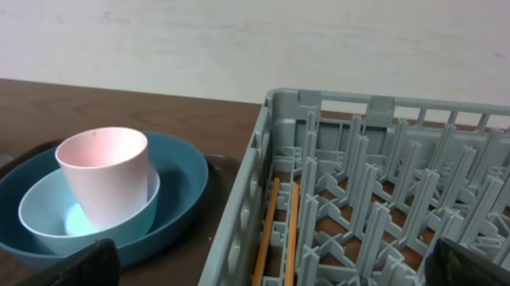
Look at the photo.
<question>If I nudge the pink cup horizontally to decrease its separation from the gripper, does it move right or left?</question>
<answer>right</answer>
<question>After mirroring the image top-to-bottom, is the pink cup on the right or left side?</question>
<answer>left</answer>
